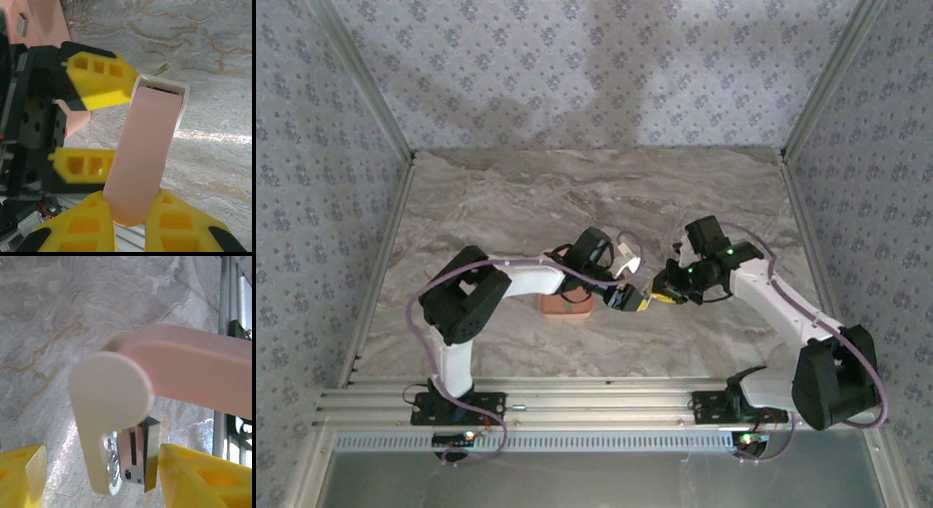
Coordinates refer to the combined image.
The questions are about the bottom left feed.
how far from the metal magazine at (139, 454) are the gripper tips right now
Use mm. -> 18 mm
